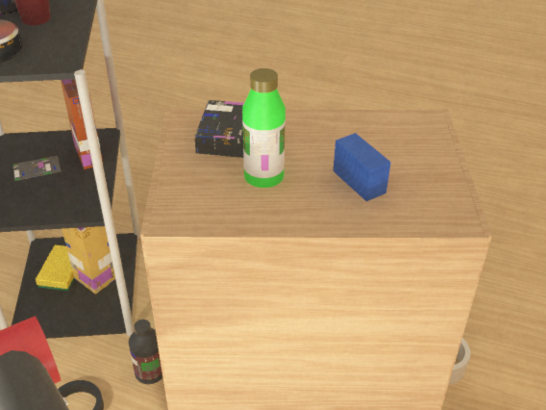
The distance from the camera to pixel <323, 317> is 2.8 feet.
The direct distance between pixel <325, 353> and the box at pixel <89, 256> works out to 2.3 feet.
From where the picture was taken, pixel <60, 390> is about 4.3 feet away.
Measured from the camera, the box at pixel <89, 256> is 4.7 feet away.
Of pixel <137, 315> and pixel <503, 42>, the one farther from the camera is pixel <503, 42>.
